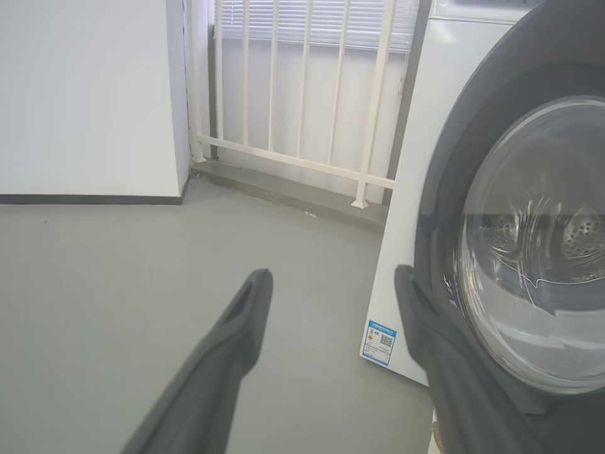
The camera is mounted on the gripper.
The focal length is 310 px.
Query: camera to the blinds at (x=326, y=24) distance pls
(A) 2587 mm
(B) 1218 mm
(C) 1775 mm
Result: B
Query: Can you see whether the spot at pixel (x=569, y=336) or the spot at pixel (x=203, y=257) is farther from the camera?
(A) the spot at pixel (x=203, y=257)
(B) the spot at pixel (x=569, y=336)
Result: A
Query: Give the depth of the spot at pixel (x=270, y=418) relative to the camera.
(A) 1267 mm
(B) 594 mm
Result: B
Query: What's the range from the camera to the spot at pixel (x=170, y=76)?
(A) 796 mm
(B) 1230 mm
Result: B
Query: depth of the spot at pixel (x=149, y=237)
(A) 585 mm
(B) 1180 mm
(C) 2382 mm
(D) 4807 mm
Result: B
Query: Along the viewing direction, how far away is the spot at pixel (x=574, y=126)?
(A) 367 mm
(B) 194 mm
Result: A
Query: Is the spot at pixel (x=505, y=297) nearer than 250 mm to the camera or not?
(A) Yes
(B) No
Result: B
